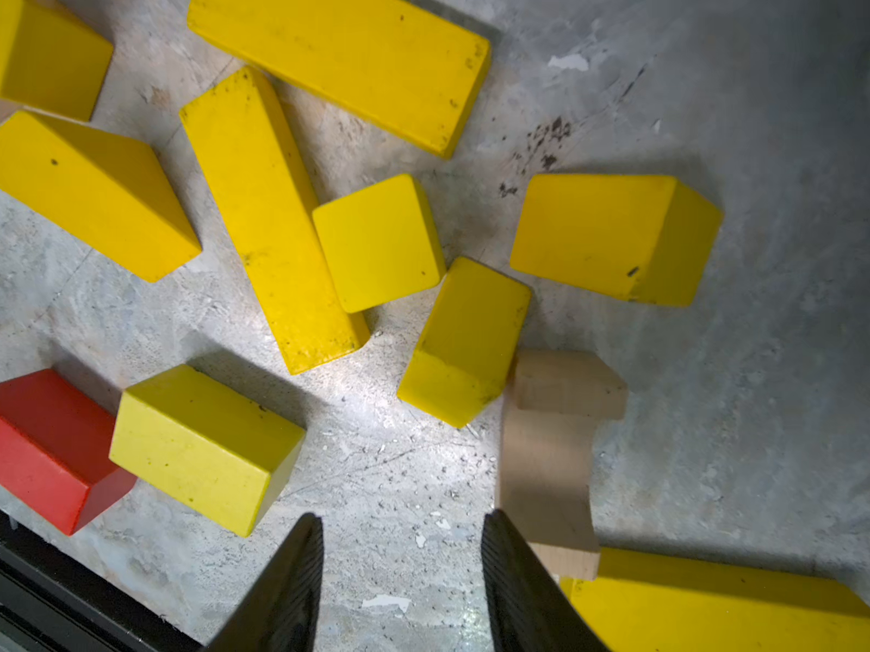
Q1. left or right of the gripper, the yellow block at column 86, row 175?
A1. Pretty sure it's left.

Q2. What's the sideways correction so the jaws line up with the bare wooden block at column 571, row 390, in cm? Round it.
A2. Estimate: 5 centimeters right.

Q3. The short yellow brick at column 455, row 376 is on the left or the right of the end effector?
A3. Right, no doubt.

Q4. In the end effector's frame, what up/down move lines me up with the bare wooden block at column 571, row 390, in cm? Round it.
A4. It's 3 centimeters up.

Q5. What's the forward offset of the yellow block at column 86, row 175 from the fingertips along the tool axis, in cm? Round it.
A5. The yellow block at column 86, row 175 is 6 centimeters ahead.

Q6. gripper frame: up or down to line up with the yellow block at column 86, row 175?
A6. The gripper should go up.

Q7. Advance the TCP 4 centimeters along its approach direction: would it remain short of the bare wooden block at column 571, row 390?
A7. Nope

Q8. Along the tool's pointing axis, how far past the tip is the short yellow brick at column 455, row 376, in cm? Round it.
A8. 3 centimeters along the approach axis.

